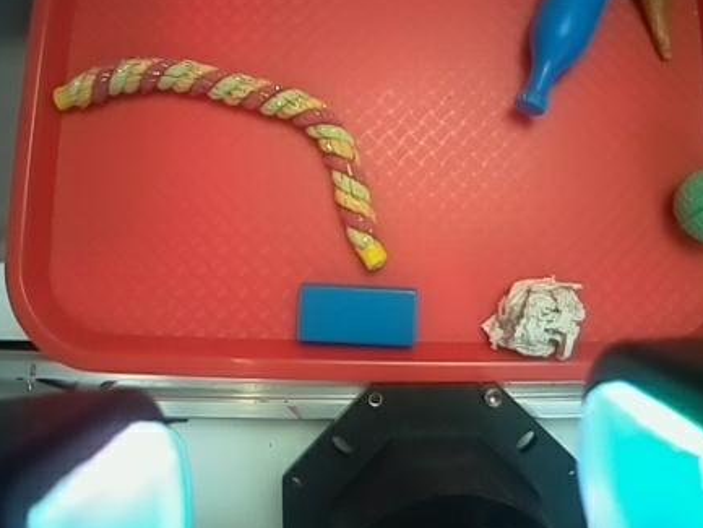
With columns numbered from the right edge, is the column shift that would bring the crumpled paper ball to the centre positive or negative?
positive
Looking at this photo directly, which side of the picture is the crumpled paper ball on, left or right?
right
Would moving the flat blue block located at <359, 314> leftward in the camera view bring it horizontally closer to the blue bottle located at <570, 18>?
no
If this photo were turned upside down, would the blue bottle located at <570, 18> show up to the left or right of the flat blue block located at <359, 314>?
left
